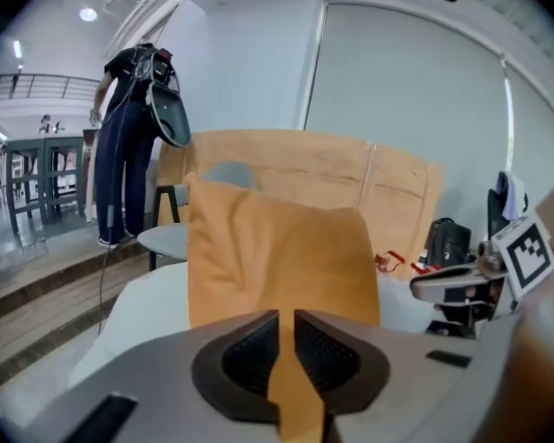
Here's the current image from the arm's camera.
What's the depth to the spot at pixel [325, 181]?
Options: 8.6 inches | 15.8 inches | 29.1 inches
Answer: 29.1 inches
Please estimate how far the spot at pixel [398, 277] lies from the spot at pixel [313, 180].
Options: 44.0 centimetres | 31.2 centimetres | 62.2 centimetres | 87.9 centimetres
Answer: 62.2 centimetres
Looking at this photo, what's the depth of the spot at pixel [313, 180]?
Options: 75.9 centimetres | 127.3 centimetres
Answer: 75.9 centimetres
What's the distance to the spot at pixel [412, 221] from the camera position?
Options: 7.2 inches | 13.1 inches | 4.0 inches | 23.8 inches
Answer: 23.8 inches
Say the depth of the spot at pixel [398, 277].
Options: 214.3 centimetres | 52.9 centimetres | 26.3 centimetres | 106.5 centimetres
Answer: 52.9 centimetres
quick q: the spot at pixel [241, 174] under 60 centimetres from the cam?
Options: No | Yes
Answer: No
